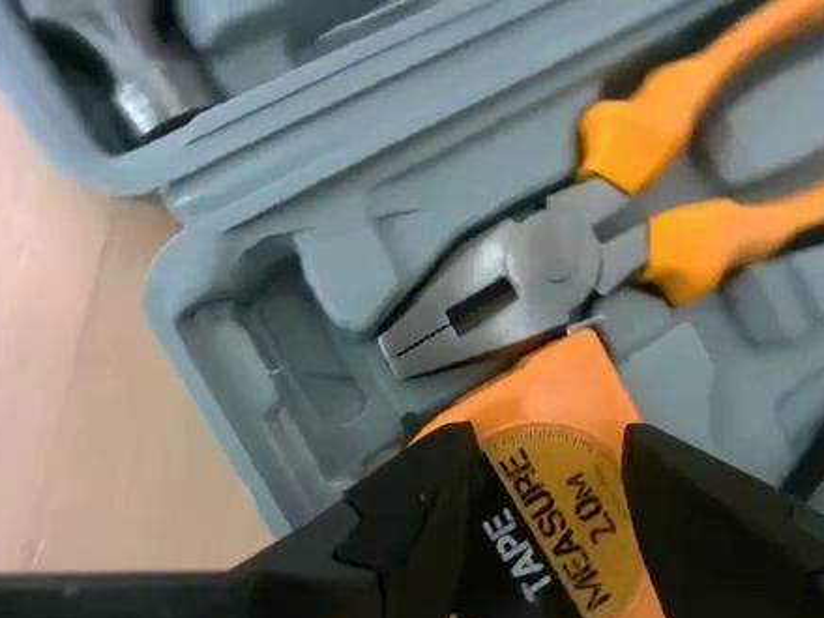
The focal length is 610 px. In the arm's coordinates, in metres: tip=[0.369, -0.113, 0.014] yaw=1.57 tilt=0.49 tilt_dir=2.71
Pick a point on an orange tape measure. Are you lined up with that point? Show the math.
Orange tape measure: at (551, 510)
Spot straight below the gripper: (557, 448)
Offset right in the picture ≈ -0.005 m
Offset up in the picture ≈ -0.009 m
Picture right, in the arm's axes = (cos(yaw), sin(yaw)) = (cos(1.57), sin(1.57)) = (0.001, 1.000)
Picture up, in the arm's axes = (-sin(yaw), cos(yaw)) = (-1.000, 0.001)
Move = offset right × picture right + offset up × picture up = -0.005 × (0.001, 1.000) + (-0.009) × (-1.000, 0.001) = (0.009, -0.005) m
New position = tip + move = (0.369, -0.113) + (0.009, -0.005) = (0.378, -0.118) m
Distance to move = √(0.009² + (-0.005)²) = 0.010 m
Lined up (within 0.02 m)? 0.010 < 0.02, so yes
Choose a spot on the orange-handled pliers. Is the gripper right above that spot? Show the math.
Orange-handled pliers: at (693, 244)
Spot straight below the gripper: (557, 448)
Offset right in the picture ≈ 0.025 m
Offset up in the picture ≈ 0.037 m
Picture right, in the arm's axes = (cos(yaw), sin(yaw)) = (cos(1.57), sin(1.57)) = (0.001, 1.000)
Picture up, in the arm's axes = (-sin(yaw), cos(yaw)) = (-1.000, 0.001)
Move = offset right × picture right + offset up × picture up = 0.025 × (0.001, 1.000) + 0.037 × (-1.000, 0.001) = (-0.037, 0.025) m
New position = tip + move = (0.369, -0.113) + (-0.037, 0.025) = (0.332, -0.088) m
Distance to move = √((-0.037)² + 0.025²) = 0.045 m
Lined up (within 0.02 m)? 0.045 ≥ 0.02, so no
